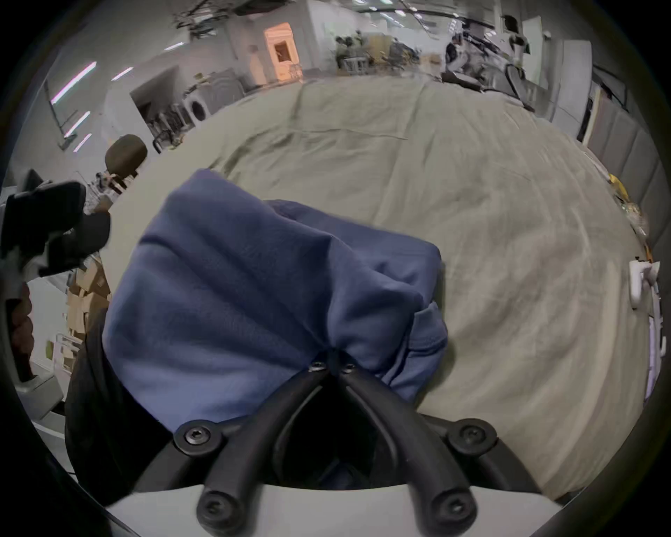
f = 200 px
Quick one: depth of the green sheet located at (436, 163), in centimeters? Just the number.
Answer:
16.4
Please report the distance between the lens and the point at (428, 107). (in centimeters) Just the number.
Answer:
25.3
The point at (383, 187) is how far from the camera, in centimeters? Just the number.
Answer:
15.5
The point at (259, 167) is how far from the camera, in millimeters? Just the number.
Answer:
206
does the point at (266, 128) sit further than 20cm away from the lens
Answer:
Yes
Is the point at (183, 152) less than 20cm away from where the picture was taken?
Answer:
No
